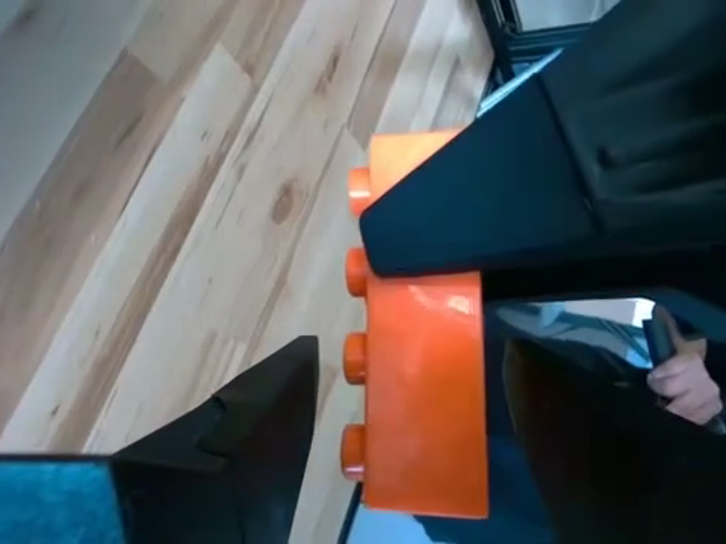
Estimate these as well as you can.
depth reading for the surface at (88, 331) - 27.1 cm.
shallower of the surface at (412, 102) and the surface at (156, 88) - The surface at (156, 88).
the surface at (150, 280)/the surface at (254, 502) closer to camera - The surface at (254, 502).
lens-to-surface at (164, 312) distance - 30.9 cm.
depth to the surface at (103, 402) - 28.4 cm.
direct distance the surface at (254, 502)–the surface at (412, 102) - 50.4 cm.
